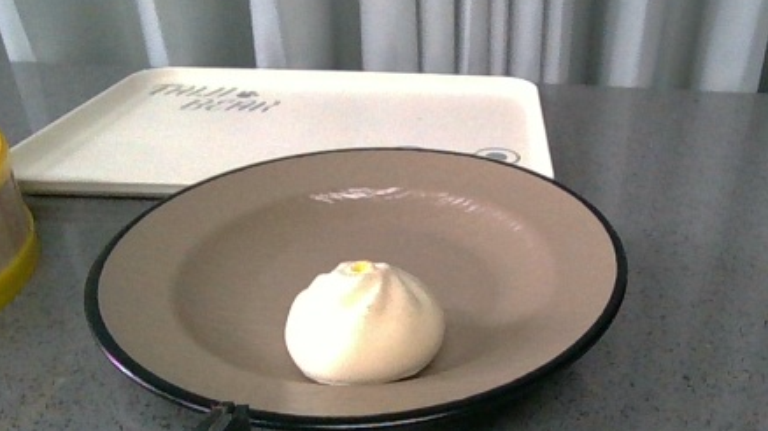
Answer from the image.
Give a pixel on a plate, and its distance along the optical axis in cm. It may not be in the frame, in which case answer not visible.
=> (498, 233), 35.6 centimetres
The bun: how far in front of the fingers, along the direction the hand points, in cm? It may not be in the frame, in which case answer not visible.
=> 12.0
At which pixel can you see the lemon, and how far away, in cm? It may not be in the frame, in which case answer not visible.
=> not visible
